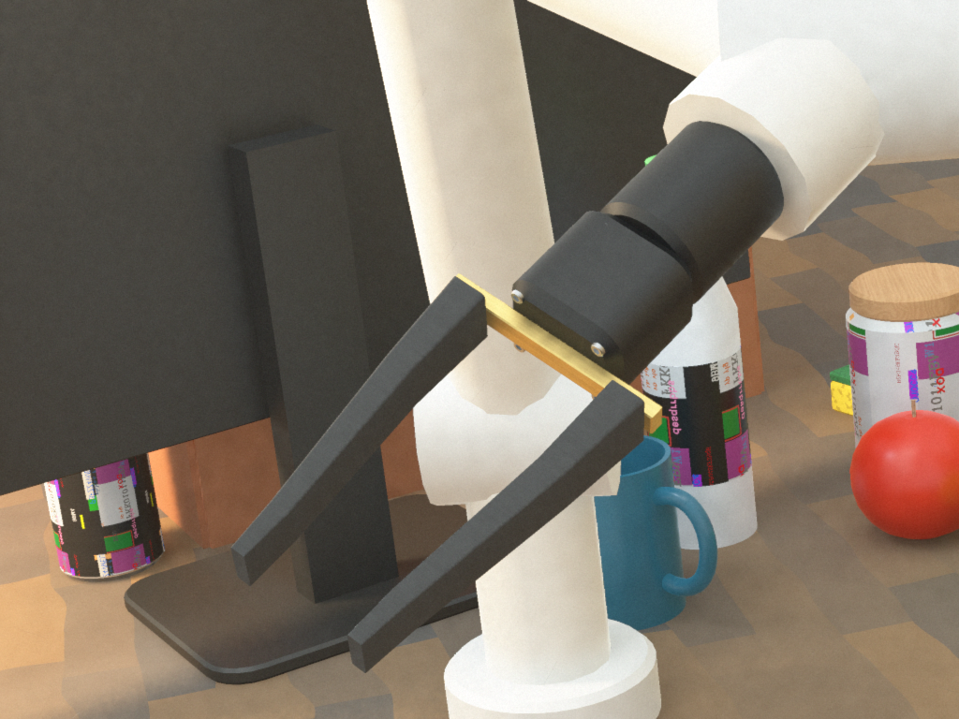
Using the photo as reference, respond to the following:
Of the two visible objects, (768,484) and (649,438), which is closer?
(649,438)

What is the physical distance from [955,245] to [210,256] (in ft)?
2.636

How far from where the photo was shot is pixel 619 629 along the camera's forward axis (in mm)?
1311

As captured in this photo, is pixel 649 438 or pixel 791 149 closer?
pixel 791 149

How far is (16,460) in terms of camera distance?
137.1 cm

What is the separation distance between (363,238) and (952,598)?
38.9cm

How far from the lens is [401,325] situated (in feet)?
4.824

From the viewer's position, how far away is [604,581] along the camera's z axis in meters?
1.382

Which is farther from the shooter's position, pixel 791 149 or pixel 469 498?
pixel 469 498

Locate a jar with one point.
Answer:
(903,342)

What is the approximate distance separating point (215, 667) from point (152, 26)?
1.157 ft

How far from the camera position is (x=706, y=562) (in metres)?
1.359

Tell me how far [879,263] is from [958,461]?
574mm

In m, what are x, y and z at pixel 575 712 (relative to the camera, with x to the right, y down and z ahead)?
(0.047, 0.174, 1.240)

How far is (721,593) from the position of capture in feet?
4.671

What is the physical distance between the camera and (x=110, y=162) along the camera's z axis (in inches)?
53.53

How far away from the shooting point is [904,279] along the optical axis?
1.528m

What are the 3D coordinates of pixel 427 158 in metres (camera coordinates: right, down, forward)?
(-0.023, -0.090, 1.125)
